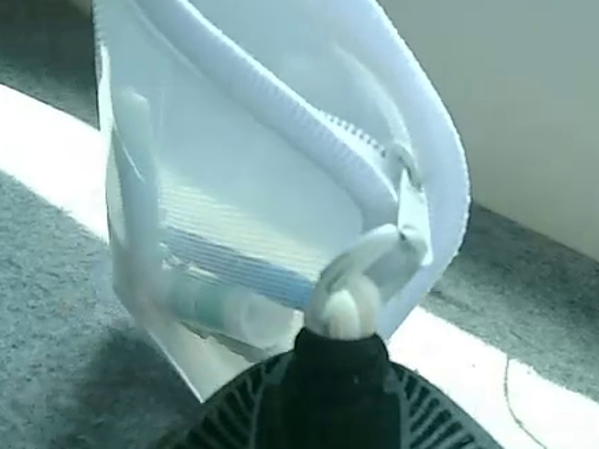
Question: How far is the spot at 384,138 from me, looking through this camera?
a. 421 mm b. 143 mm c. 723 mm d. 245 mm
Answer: b. 143 mm

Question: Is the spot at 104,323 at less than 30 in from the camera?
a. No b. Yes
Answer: b. Yes

